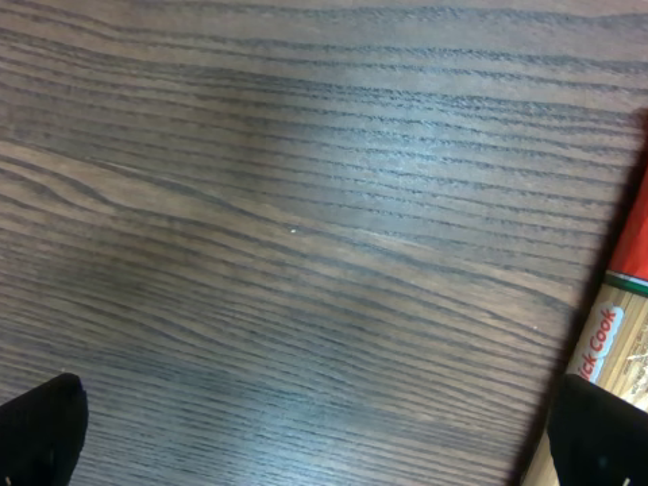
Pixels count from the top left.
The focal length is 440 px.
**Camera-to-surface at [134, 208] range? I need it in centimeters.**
Its depth is about 17.1cm.

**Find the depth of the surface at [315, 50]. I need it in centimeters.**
16.8cm.

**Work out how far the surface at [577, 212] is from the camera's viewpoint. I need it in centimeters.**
Somewhere near 18.4cm.

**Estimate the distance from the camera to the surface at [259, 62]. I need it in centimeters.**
Its depth is about 16.8cm.

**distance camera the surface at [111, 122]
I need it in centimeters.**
Depth: 16.6cm.

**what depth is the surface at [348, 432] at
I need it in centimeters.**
About 19.0cm.

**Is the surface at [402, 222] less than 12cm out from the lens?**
No.

